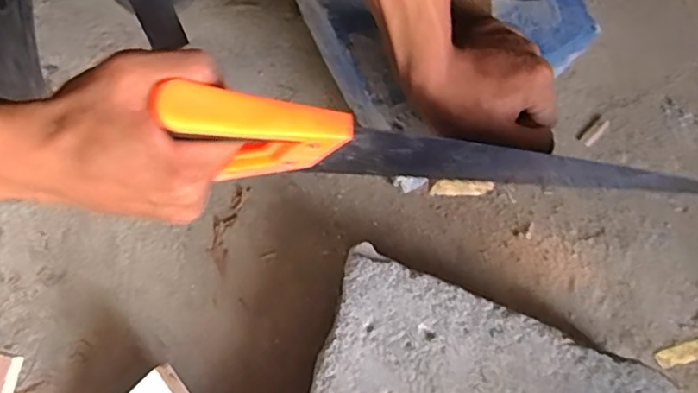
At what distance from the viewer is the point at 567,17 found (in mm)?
497

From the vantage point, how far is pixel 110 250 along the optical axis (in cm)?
51.5

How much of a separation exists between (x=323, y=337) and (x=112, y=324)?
0.18 meters

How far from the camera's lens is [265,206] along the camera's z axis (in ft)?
1.72

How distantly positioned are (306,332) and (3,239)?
0.28 metres

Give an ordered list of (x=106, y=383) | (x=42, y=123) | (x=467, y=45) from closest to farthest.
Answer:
1. (x=42, y=123)
2. (x=467, y=45)
3. (x=106, y=383)

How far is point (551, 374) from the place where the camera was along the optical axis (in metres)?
0.42

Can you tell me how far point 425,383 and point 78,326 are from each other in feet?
0.98

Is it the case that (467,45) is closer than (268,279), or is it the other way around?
(467,45)

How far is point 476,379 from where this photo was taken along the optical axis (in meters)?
0.42

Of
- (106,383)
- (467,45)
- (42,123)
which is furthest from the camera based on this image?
(106,383)

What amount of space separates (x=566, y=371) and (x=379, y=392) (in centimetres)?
13.1

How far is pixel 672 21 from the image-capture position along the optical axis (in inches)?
22.92

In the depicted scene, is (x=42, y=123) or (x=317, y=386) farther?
(x=317, y=386)

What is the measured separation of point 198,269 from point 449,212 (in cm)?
22.7

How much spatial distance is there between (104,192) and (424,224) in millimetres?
309

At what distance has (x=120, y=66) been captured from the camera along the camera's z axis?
260 mm

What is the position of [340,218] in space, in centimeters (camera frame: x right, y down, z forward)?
(-0.8, 2.0, 52.3)

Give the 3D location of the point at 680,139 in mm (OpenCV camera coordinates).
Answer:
(301, -52, 547)

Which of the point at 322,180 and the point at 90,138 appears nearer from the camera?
the point at 90,138

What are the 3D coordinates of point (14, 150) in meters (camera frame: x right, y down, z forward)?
(-0.152, -0.021, 0.262)

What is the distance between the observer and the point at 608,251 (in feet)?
1.69

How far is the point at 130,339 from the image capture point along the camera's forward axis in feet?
1.62
